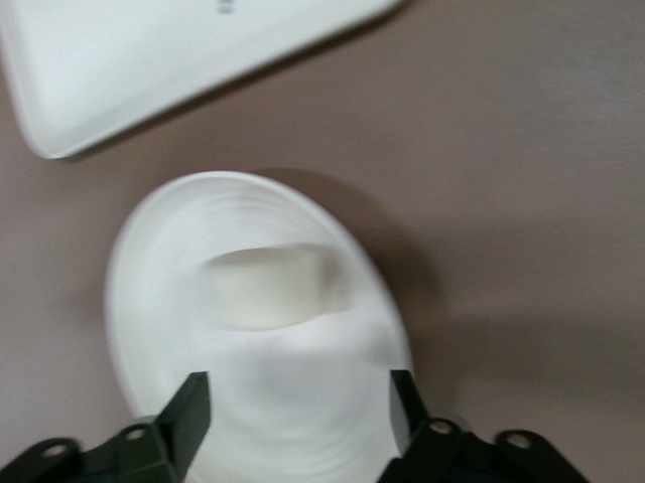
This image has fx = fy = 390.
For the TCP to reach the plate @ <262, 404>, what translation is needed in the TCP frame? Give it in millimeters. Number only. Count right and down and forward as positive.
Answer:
[-27, +47, +69]
